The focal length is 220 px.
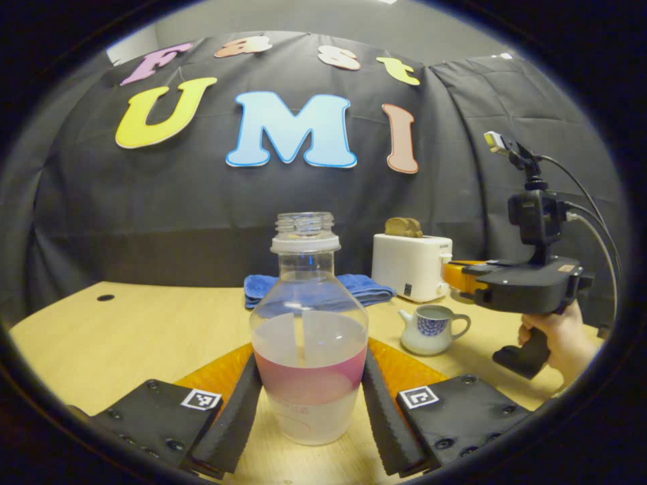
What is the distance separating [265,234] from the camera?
0.58m

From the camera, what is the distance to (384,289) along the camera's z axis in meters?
0.50

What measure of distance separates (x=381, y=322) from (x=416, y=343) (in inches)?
5.02

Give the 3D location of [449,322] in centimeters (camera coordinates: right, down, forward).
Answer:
(18.9, 13.1, 25.9)

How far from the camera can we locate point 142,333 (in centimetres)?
24.8

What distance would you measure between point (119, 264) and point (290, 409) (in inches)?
29.00

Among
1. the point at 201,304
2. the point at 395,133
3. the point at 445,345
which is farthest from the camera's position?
the point at 395,133

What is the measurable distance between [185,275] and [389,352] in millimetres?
610

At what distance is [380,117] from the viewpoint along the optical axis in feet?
2.08

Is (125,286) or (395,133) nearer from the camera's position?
(125,286)

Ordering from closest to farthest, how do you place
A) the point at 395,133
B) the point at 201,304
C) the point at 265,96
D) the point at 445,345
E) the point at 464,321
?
the point at 445,345 < the point at 464,321 < the point at 201,304 < the point at 265,96 < the point at 395,133

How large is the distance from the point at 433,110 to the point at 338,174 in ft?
2.16

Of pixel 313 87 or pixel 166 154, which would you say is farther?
pixel 313 87

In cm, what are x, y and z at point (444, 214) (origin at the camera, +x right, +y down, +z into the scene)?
(47.8, -12.6, 74.7)

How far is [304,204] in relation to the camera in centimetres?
59.4

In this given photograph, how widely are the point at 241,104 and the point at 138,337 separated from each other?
29.15 inches

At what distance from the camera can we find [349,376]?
0.298 feet

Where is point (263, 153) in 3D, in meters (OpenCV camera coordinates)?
(-0.163, -0.289, 0.545)

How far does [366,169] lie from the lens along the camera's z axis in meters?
0.64

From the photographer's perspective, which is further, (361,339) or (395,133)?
(395,133)

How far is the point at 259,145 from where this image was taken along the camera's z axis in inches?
21.21

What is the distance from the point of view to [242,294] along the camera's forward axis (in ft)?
1.70

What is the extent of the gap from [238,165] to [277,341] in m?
0.57
